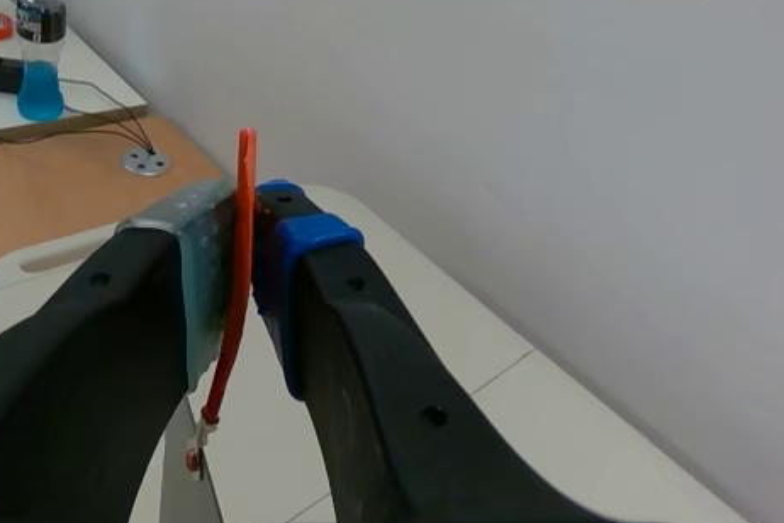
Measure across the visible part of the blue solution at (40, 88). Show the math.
Real size ≈ 9.3 cm
Opposite edges: (40, 61), (40, 121)
Apparent size = 121 - 61 = 60 px
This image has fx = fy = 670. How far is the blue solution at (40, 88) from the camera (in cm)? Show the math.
Distance from the camera = focal length * real size / apparent size = 670 * 9.3 / 60 = 103.9 cm
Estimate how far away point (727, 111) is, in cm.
52.2
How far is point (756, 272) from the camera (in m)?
0.534
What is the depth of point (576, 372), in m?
0.681
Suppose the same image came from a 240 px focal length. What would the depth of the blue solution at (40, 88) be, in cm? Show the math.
Distance from the camera = focal length * real size / apparent size = 240 * 9.3 / 60 = 37.2 cm
